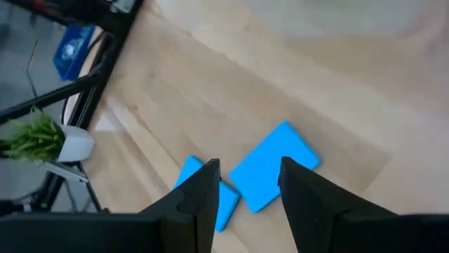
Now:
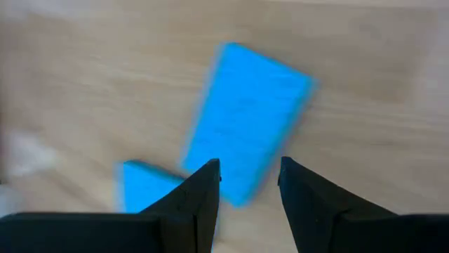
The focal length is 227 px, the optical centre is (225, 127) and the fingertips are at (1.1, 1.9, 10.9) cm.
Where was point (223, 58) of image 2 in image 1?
[277, 128]
